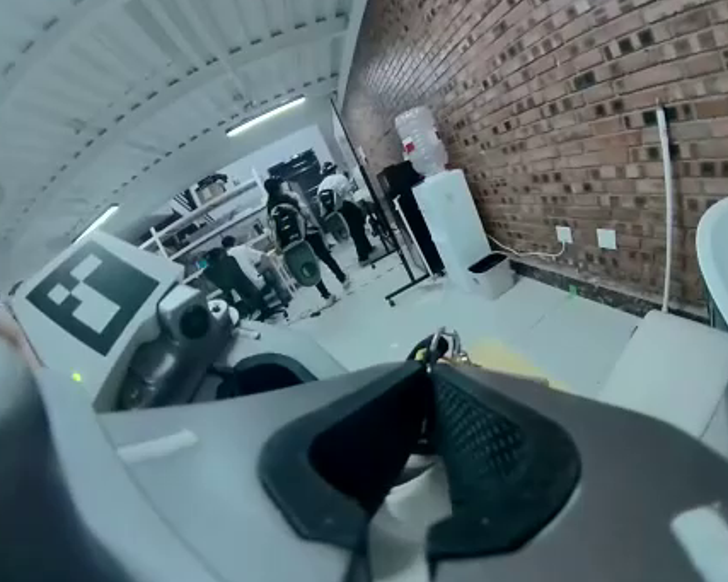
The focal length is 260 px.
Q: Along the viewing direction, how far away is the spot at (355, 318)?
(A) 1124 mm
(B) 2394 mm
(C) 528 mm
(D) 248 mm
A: (B) 2394 mm
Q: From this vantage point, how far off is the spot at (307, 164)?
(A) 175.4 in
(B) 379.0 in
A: (A) 175.4 in
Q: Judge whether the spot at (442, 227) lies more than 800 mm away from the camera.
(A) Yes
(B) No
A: (A) Yes
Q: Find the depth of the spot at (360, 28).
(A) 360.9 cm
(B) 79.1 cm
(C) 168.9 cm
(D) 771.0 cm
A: (C) 168.9 cm
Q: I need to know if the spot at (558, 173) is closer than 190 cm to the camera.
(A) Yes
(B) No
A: (A) Yes
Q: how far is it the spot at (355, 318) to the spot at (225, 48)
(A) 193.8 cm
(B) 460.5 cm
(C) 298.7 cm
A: (C) 298.7 cm
